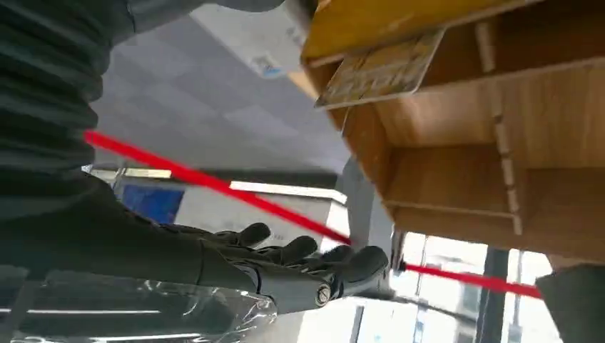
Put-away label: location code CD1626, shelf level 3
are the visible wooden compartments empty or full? They look empty
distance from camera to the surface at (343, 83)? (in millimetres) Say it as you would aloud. One hundred fifty millimetres.
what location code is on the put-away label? CD1626
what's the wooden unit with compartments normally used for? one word Storage
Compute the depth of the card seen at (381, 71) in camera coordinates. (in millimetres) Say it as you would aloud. One hundred thirty-nine millimetres.
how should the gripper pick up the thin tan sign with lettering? Pinch it lightly by an edge so it doesn't bend.
